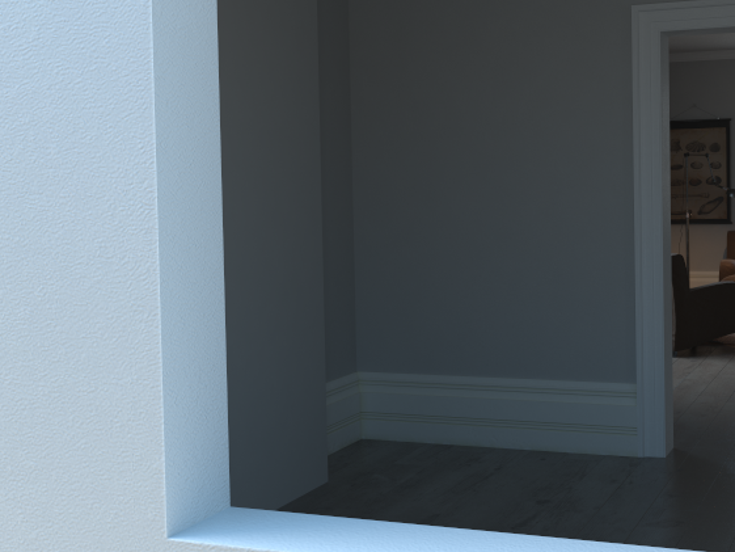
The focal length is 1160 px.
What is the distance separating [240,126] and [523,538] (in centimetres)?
303

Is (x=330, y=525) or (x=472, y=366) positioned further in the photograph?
(x=472, y=366)

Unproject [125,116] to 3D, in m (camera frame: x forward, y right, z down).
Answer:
(1.96, -0.40, -0.27)

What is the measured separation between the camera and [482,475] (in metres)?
5.42

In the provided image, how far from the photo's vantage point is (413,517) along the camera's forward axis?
188 inches

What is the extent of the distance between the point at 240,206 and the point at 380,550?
9.58 ft

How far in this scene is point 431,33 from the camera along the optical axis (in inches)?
236

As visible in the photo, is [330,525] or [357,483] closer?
[330,525]

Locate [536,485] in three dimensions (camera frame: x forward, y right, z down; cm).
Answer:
(519, 76, 94)

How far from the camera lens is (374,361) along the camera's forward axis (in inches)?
247

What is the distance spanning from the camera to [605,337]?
18.8ft

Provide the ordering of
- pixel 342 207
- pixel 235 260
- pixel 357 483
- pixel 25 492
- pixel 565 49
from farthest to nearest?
pixel 342 207 → pixel 565 49 → pixel 357 483 → pixel 235 260 → pixel 25 492

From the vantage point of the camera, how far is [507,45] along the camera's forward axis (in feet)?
19.1

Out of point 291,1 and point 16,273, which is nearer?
point 16,273

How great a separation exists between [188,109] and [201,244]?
0.78 ft

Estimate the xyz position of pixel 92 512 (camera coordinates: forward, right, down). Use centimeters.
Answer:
(205, -47, 40)

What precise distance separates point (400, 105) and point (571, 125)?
36.9 inches

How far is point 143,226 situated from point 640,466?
402cm

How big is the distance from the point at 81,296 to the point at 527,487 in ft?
11.5

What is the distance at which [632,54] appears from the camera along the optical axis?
217 inches

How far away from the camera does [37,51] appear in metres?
2.02

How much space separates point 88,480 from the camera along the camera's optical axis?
2.04m

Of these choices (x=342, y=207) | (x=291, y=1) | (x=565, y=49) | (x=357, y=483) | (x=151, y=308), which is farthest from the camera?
(x=342, y=207)
